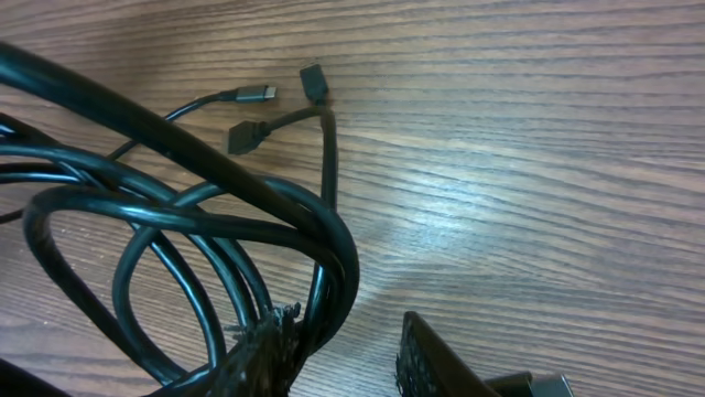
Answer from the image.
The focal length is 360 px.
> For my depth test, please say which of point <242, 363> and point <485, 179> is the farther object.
point <485, 179>
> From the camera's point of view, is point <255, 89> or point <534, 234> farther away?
point <255, 89>
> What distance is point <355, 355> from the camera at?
20.1 cm
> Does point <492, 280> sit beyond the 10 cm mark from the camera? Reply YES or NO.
YES
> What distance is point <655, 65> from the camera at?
19.4 cm
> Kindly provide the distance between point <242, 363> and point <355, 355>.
15.2 cm
